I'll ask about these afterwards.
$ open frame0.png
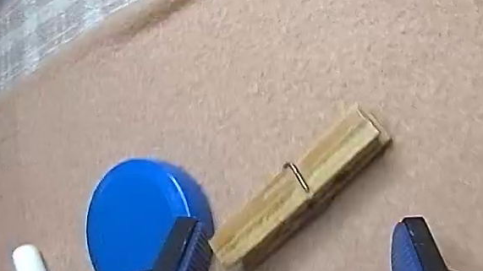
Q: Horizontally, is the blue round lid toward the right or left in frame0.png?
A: left
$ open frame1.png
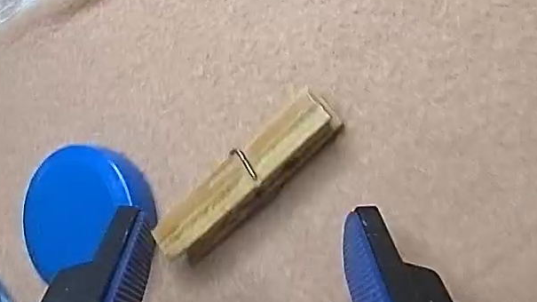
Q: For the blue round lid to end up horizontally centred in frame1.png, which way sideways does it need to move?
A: right
